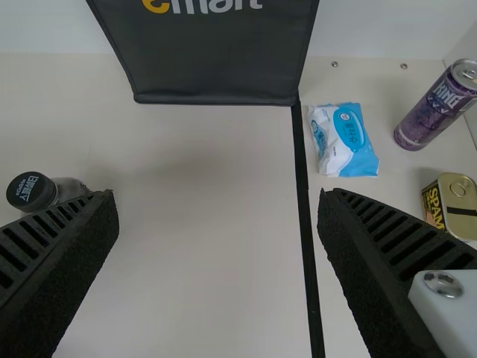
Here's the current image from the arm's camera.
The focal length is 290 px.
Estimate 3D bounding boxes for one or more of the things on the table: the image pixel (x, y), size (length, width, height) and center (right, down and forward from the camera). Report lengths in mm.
1. blue white wipes packet: [343, 147]; [125, 90, 57]; [166, -61, 475] mm

